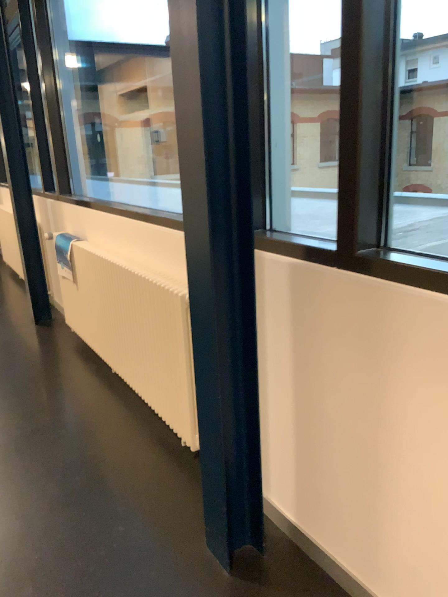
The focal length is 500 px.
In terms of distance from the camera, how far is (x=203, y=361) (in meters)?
1.59

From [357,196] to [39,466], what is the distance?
1.89 metres

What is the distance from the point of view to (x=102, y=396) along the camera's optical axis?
2965 millimetres

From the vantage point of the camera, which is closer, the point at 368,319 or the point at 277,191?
the point at 368,319

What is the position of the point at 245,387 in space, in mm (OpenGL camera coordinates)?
(73, -315, -1648)

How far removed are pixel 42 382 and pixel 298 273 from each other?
2.24m

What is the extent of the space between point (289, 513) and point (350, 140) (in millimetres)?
1345

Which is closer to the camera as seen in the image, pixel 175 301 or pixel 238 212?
pixel 238 212

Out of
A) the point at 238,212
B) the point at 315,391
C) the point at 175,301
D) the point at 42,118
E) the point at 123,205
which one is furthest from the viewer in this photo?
the point at 42,118

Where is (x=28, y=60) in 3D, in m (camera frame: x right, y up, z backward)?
(-1.50, 1.78, -3.82)

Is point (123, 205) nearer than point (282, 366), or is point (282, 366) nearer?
point (282, 366)

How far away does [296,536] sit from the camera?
1.81 m

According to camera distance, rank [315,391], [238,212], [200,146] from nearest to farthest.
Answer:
[200,146] < [238,212] < [315,391]

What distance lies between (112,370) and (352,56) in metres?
2.54

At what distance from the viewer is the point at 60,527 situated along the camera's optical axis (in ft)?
6.37

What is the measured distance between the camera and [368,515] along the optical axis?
1485mm

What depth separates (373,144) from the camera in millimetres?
1286

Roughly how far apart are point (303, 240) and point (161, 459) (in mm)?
1309

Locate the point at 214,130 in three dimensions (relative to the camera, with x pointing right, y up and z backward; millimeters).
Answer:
(-23, 437, -1348)

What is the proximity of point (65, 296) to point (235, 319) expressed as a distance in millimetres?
2763

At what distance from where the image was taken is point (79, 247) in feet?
11.3

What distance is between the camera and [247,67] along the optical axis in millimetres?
1433

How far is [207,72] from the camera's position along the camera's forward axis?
50.2 inches
